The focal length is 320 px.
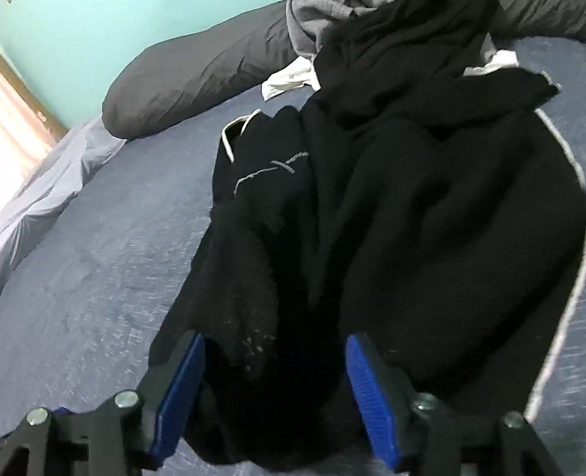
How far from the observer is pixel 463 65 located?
1.280ft

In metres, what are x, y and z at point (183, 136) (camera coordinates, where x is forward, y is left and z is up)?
(0.737, 0.269, 0.255)

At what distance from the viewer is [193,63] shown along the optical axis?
2.472 feet

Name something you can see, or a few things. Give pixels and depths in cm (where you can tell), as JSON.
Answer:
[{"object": "pale sheet", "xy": [18, 223], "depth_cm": 73.7}, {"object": "grey garment", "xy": [329, 11], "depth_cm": 50.1}, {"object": "crumpled black hoodie", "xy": [407, 213]}]

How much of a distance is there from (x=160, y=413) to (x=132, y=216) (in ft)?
1.81

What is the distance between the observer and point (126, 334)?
309 millimetres

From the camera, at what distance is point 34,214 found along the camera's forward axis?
0.79 meters

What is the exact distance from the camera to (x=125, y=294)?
36.8 centimetres

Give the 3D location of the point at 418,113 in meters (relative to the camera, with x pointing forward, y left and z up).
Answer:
(0.327, -0.144, 0.143)

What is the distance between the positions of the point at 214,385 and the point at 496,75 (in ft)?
1.44

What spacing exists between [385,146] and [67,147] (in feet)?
4.70

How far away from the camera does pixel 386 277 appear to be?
181 mm

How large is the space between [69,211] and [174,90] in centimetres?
50.0

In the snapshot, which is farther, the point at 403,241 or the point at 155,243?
the point at 155,243

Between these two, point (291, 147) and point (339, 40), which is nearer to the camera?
point (291, 147)

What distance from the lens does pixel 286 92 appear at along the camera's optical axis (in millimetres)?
646

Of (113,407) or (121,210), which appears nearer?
(113,407)

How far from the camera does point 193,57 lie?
76.1cm
